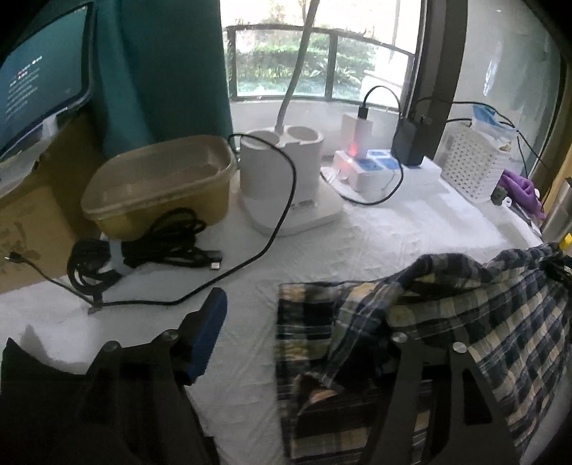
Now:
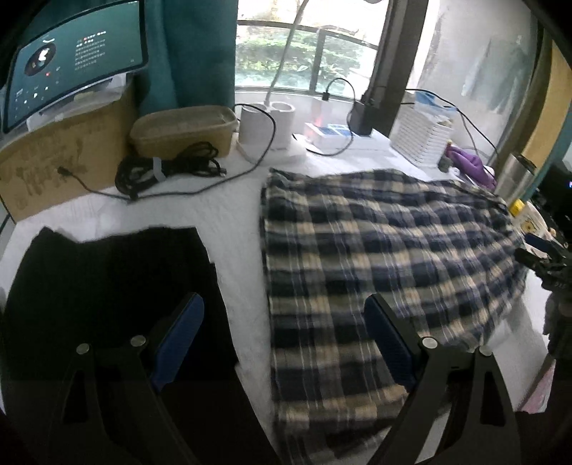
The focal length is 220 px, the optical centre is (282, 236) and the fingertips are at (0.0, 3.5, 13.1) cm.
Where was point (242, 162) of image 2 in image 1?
[249, 233]
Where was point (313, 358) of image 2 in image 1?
out of view
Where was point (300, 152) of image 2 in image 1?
[334, 208]
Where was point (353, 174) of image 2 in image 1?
[418, 264]
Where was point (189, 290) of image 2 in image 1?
out of view
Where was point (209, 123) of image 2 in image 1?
[193, 175]
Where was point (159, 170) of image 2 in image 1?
[121, 261]
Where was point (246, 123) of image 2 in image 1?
[250, 165]
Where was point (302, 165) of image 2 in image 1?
[339, 230]
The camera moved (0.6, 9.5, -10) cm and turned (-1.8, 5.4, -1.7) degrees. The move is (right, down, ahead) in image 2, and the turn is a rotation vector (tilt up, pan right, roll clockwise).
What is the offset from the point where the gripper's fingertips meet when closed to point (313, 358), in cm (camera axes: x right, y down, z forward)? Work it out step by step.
Same point in image 1: out of view, so can't triangulate
Estimated depth: about 13.7 cm
Right of the camera: about 2.2 cm
Down from the camera: about 8.6 cm
Offset = (right, down, depth) - fingertips = (2.2, 8.6, 13.7) - (0.0, 3.5, 13.1) = (2.2, 5.1, 0.6) cm
Would the fingertips close on that exact spot? no
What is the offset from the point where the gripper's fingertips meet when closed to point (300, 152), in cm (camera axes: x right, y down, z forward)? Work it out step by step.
Same point in image 1: (334, 208)
Lens distortion: too large to triangulate
Estimated depth: about 32.3 cm
Right of the camera: about 2.8 cm
Down from the camera: about -13.0 cm
Offset = (right, down, depth) - fingertips = (2.8, -13.0, 32.3) - (0.0, 3.5, 13.1) = (2.8, -16.5, 19.2) cm
Would the fingertips close on that exact spot? no
